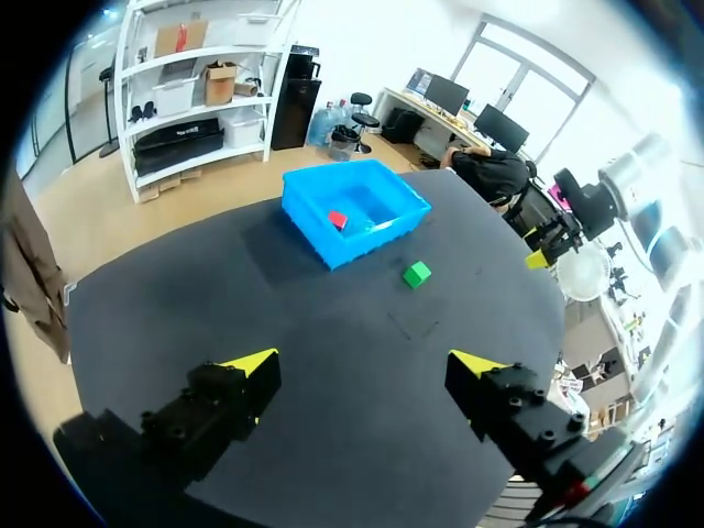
How far away from the viewer does pixel (460, 317) sit?
a: 10.1 inches
b: 14.8 inches

b

Now determine: pixel (254, 402) or pixel (362, 241), which is farther from the camera?
a: pixel (254, 402)
b: pixel (362, 241)

b

Find the depth of pixel (549, 229).
a: 59.5 inches
b: 27.3 inches
c: 12.6 inches
d: 129.5 inches

c

